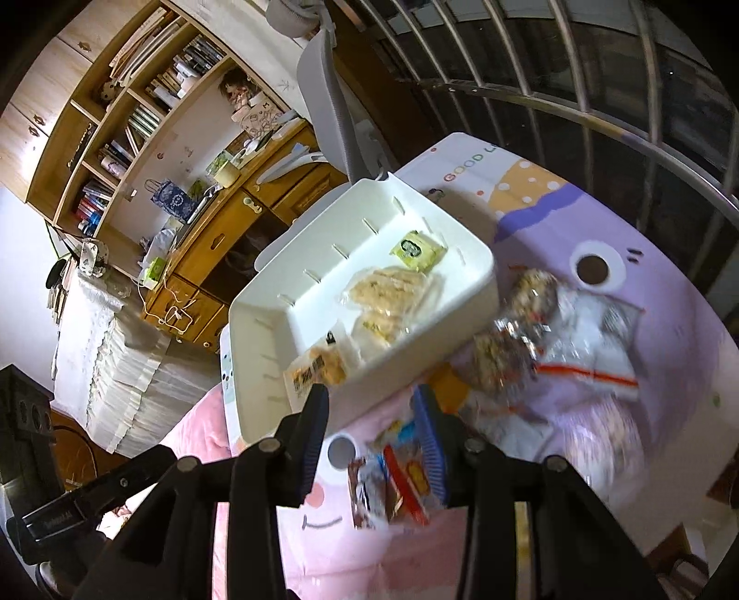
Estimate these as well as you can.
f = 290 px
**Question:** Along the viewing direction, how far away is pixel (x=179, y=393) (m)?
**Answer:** Somewhere near 1.349m.

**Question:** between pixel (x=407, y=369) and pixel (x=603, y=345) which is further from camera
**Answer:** That would be pixel (x=407, y=369).

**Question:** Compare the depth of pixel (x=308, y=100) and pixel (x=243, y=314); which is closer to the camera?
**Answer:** That would be pixel (x=243, y=314).

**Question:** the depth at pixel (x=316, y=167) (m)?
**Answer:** Roughly 0.991m.

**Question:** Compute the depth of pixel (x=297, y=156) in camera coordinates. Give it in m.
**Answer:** 0.886m, roughly.

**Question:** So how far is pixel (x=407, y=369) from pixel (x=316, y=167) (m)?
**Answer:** The distance is about 1.004m.

